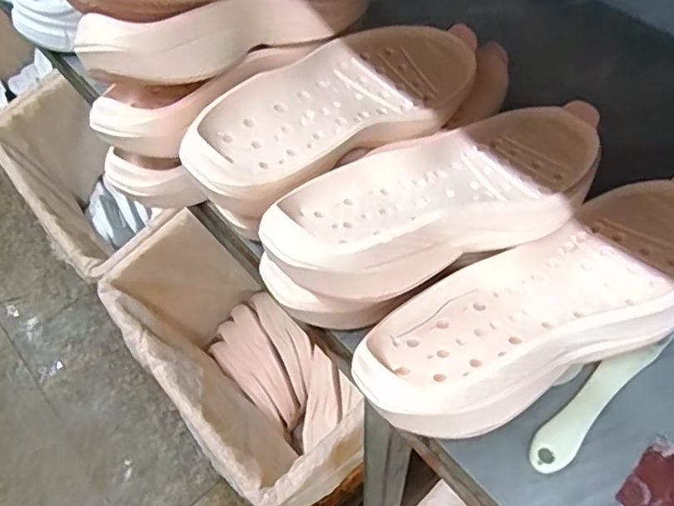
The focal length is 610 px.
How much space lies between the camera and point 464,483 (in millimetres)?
361

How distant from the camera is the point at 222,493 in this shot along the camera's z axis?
4.160 feet

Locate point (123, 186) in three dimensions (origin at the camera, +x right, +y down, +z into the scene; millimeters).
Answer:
(-154, -48, 440)

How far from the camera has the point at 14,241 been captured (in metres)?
1.70

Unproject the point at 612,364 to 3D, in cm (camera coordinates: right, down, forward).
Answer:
(17.1, 6.9, 37.8)

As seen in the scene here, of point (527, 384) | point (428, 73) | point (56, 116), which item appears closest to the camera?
point (527, 384)

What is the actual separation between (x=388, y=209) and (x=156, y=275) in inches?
30.03

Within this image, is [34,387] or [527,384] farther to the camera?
[34,387]

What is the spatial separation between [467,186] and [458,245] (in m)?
0.06

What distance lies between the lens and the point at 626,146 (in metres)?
0.50

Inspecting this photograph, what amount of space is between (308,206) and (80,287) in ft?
4.54

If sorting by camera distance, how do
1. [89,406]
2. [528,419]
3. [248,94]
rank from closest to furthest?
[528,419] → [248,94] → [89,406]

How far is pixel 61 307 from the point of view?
5.183 ft

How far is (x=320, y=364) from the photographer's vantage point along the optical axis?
45.10 inches

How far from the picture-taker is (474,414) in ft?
1.05

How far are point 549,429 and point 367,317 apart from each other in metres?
0.13

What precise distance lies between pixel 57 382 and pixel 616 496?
1401 mm

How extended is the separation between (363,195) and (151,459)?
115.7 centimetres

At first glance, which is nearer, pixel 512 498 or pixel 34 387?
pixel 512 498

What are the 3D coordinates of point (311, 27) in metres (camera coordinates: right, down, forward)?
(-0.020, -0.176, 0.474)

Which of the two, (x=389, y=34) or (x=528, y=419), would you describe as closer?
(x=528, y=419)

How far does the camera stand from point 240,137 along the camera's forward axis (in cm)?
40.2

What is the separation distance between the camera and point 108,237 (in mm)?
1285
